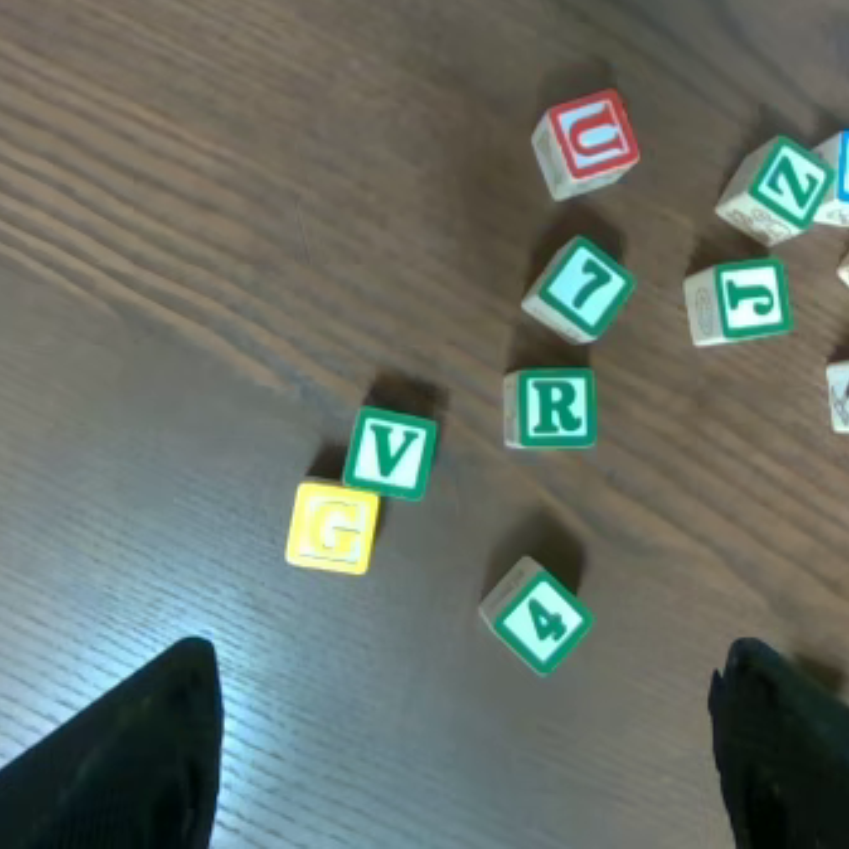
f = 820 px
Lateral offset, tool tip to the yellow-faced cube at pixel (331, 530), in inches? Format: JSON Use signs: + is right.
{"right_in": -1.9}
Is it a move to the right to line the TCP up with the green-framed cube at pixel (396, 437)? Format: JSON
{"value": false}
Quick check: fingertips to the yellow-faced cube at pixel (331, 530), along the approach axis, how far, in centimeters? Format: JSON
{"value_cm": 17.7}
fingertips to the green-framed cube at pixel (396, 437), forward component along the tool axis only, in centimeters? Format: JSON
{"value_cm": 19.6}
